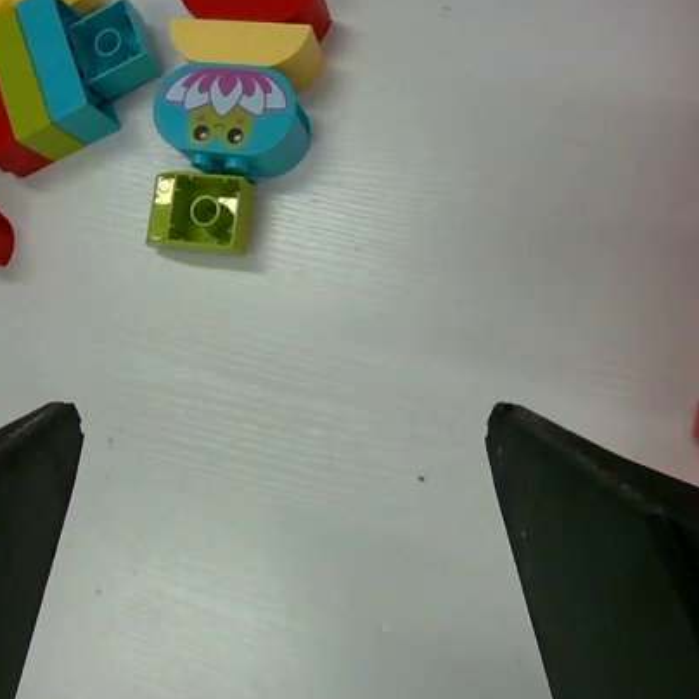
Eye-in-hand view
The width of the small teal square brick at (109, 40) is 1.4 inches.
The distance of the yellow curved brick at (288, 49) from the lime green brick at (33, 128) is about 4.7 inches.
From where the picture was taken, the lime green brick at (33, 128) is about 11.9 inches away.
